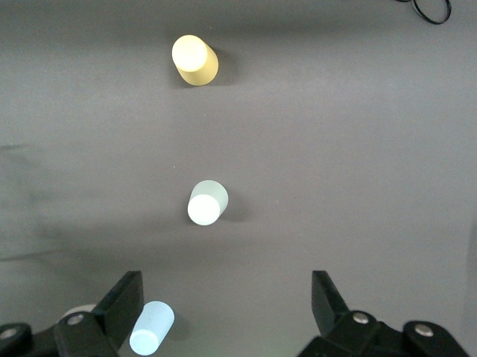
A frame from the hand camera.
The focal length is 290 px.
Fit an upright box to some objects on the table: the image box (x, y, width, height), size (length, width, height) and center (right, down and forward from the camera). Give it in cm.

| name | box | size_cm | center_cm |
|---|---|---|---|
| yellow cylinder | [171, 35, 47, 51] | [6.8, 6.5, 8.7] | [-7.0, -20.1, 50.1] |
| white round object | [188, 180, 40, 45] | [6.4, 6.2, 8.7] | [-5.3, 4.1, 54.3] |

